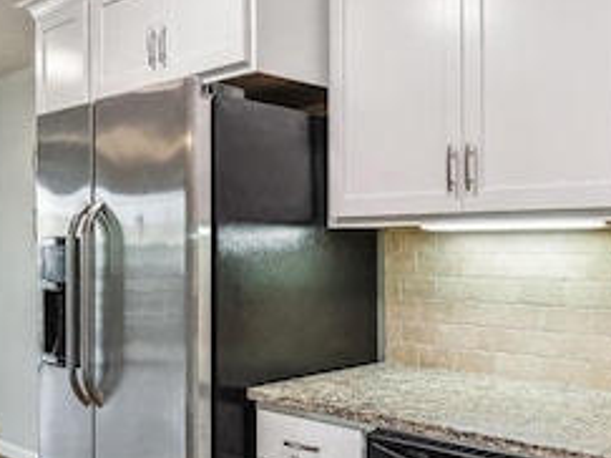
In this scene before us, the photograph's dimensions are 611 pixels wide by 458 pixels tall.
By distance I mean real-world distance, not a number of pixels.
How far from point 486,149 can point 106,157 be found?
3.95 feet

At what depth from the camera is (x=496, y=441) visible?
5.44 feet

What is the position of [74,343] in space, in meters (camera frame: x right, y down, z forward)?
(-0.73, 0.37, 2.50)

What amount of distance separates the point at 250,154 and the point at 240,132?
7 cm

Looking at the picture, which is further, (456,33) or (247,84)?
(247,84)

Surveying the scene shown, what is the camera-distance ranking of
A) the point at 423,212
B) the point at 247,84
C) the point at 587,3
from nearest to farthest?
the point at 587,3 → the point at 423,212 → the point at 247,84

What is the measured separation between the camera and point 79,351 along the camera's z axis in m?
2.50

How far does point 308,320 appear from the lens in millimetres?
2474

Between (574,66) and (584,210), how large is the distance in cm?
36

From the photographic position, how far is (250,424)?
2.30m

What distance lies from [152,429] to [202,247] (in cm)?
58

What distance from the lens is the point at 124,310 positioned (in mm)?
2395

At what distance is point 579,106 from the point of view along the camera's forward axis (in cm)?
184

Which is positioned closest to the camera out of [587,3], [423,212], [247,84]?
[587,3]

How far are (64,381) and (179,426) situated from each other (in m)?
0.65

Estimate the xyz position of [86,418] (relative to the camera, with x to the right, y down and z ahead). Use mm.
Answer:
(-708, 629, 2552)

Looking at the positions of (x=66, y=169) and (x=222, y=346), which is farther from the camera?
(x=66, y=169)

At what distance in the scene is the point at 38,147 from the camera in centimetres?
283

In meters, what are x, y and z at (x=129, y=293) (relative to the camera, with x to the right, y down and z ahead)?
(-0.53, 0.20, 2.38)

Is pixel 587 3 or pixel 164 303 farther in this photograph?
pixel 164 303

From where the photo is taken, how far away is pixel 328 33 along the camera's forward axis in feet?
8.19

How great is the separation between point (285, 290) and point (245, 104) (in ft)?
1.92

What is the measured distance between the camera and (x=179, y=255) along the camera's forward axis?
221 cm
